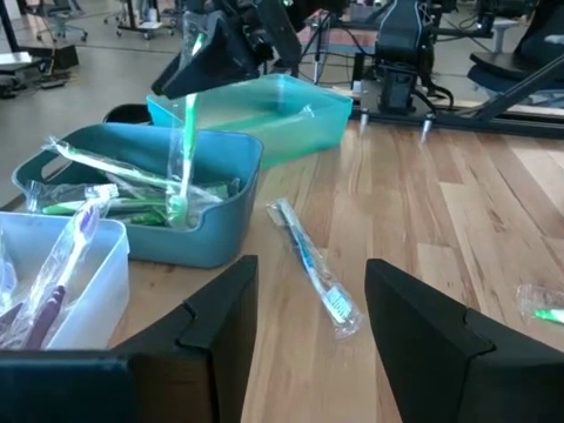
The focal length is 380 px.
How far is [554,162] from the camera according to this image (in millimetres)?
566

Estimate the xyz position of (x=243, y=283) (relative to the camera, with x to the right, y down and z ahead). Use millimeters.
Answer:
(-9, 16, 86)

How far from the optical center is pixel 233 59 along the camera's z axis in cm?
31.9

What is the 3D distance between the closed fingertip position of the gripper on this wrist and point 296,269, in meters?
0.24

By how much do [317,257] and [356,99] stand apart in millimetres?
469

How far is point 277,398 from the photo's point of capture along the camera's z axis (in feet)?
0.80

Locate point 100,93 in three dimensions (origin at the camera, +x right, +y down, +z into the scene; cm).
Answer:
(-174.9, -113.7, 363.6)

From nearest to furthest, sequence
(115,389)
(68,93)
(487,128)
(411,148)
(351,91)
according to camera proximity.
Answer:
1. (115,389)
2. (411,148)
3. (487,128)
4. (351,91)
5. (68,93)

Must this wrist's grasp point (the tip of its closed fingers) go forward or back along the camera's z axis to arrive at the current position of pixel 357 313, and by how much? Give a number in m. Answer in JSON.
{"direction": "forward", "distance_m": 0.186}

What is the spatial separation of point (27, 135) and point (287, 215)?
3073 mm

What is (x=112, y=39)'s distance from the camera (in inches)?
214.76

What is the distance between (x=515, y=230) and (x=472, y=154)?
0.666ft

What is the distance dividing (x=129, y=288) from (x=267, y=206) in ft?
0.59

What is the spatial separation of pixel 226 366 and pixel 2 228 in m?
0.30

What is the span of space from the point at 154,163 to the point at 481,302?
0.36m

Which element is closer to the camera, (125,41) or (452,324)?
(452,324)

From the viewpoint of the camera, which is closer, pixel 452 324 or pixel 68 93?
pixel 452 324

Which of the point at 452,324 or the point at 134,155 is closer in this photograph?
the point at 452,324

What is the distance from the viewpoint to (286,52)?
0.28 metres

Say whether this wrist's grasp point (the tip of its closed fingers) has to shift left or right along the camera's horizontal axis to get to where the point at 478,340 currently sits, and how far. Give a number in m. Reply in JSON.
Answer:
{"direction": "right", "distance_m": 0.023}

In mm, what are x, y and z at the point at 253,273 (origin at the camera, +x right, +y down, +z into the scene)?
(-7, 15, 95)

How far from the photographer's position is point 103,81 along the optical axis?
3931 millimetres

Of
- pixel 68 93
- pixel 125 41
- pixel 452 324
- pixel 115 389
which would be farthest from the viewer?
pixel 125 41

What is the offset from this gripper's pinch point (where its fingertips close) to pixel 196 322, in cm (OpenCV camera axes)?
(-2.4, 0.0, -4.2)

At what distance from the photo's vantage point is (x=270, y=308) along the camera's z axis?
1.017ft

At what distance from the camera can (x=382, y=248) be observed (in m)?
0.38

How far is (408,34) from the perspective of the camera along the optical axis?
588mm
